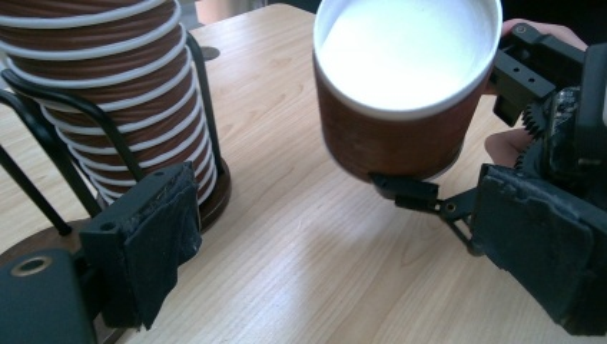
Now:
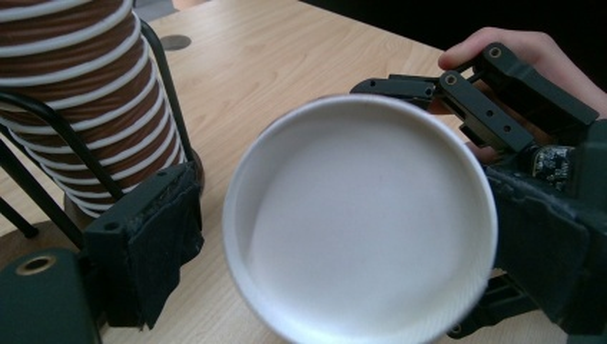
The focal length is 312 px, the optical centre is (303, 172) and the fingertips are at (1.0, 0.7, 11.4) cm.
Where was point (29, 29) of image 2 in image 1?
[91, 35]
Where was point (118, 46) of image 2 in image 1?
[166, 54]
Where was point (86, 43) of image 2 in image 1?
[139, 50]
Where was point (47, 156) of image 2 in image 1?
[90, 156]
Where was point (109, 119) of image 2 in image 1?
[152, 123]
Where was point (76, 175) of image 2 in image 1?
[114, 176]
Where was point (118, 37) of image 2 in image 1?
[166, 46]
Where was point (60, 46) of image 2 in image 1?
[117, 52]
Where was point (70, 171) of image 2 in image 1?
[109, 171]
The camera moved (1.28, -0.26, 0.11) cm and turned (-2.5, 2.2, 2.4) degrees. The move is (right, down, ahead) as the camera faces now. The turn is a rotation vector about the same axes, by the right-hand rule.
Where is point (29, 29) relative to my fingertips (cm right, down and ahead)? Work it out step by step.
In image 1: (91, 35)
Lens distortion: small
With the camera's turn undone = (91, 35) rotated by (2.5, -2.2, -2.4) degrees = (62, 24)
Disparity in x = 62 - 29 = 33 px
Pixels from centre = 62 - 303 = -241 px
Depth = (focal length * move right - pixels from centre * move ahead) / disparity = (312 * 1.28 - (-241) * 0.11) / 33 = (399.36 - (-26.51)) / 33 = 425.87 / 33 = 12.9 cm
Right of the camera = (x - centre x) * depth / focal length = (29 - 303) * 12.9 / 312 = -11.3 cm
Down from the camera = (y - centre y) * depth / focal length = (29 - 172) * 12.9 / 312 = -5.9 cm
From the fingertips = (right, down, depth) - fingertips = (-11.3, -5.9, 12.9) - (1.0, 0.7, 11.4) = (-12.3, -6.6, 1.5) cm
Between the fingers? no
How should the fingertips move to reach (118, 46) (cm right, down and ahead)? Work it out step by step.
In image 1: (166, 54)
Lens distortion: small
With the camera's turn undone = (166, 54) rotated by (2.5, -2.2, -2.4) degrees = (144, 42)
Disparity in x = 144 - 118 = 26 px
Pixels from centre = 144 - 303 = -159 px
Depth = (focal length * move right - pixels from centre * move ahead) / disparity = (312 * 1.28 - (-159) * 0.11) / 26 = (399.36 - (-17.49)) / 26 = 416.85 / 26 = 16.0 cm
Right of the camera = (x - centre x) * depth / focal length = (118 - 303) * 16.0 / 312 = -9.5 cm
Down from the camera = (y - centre y) * depth / focal length = (46 - 172) * 16.0 / 312 = -6.5 cm
From the fingertips = (right, down, depth) - fingertips = (-9.5, -6.5, 16.0) - (1.0, 0.7, 11.4) = (-10.5, -7.2, 4.6) cm
Between the fingers? no
